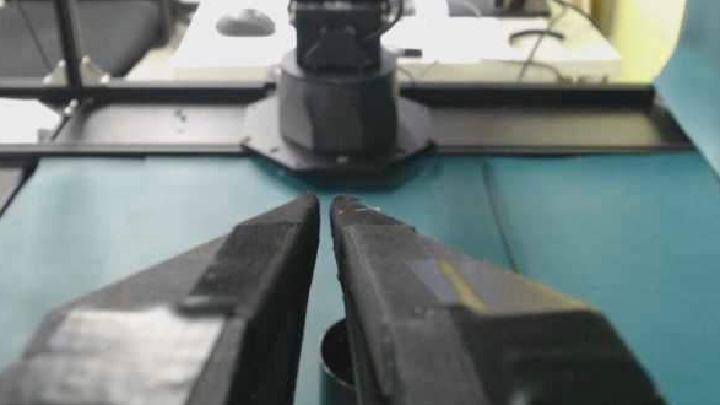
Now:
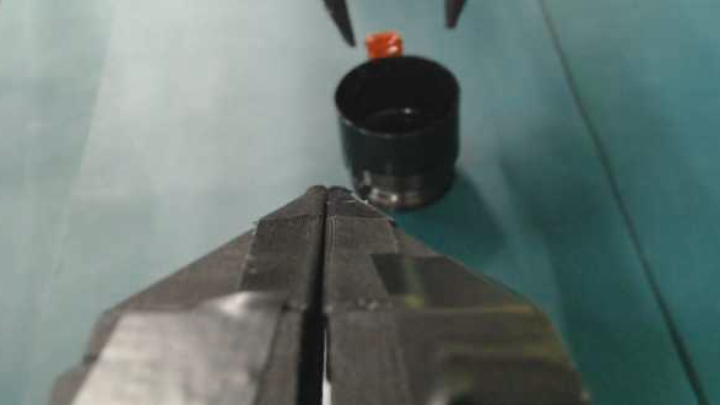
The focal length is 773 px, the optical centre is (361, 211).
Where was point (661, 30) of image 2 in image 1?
[628, 310]
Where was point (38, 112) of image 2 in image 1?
[25, 322]
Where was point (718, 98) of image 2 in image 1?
[681, 380]
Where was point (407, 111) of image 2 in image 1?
hidden
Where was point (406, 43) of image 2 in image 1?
hidden
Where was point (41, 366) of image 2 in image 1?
out of view
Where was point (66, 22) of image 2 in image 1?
[68, 239]
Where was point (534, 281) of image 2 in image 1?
out of view
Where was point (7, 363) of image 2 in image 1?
out of view
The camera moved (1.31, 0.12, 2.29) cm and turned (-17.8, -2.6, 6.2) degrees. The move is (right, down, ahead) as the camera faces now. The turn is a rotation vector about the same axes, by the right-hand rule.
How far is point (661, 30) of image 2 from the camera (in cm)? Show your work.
Match in image 1: (628, 310)
Lens distortion: small
With the camera's turn undone = (628, 310) rotated by (17.8, 2.6, -6.2) degrees = (669, 35)
Parallax in x = 669 - 661 = 8 px, too small to triangulate
Estimated depth ≈ 56.5 cm
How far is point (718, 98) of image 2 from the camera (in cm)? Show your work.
Match in image 1: (681, 380)
Lens distortion: small
With the camera's turn undone = (681, 380) rotated by (17.8, 2.6, -6.2) degrees = (722, 101)
Parallax in x = 722 - 718 = 4 px, too small to triangulate
Estimated depth ≈ 50.6 cm
